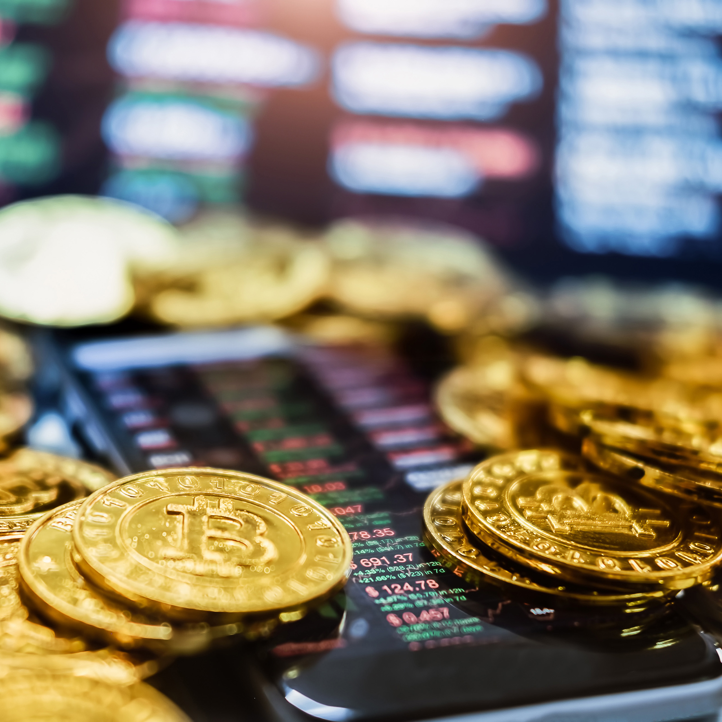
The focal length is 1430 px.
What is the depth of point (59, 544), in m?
0.20
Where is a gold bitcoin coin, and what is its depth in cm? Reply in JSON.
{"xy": [212, 545], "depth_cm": 20.5}
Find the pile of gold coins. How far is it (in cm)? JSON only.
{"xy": [570, 538], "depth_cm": 21.6}
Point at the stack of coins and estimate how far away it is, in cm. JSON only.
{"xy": [59, 575], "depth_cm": 19.8}
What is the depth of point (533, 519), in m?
0.22
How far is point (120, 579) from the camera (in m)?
0.19
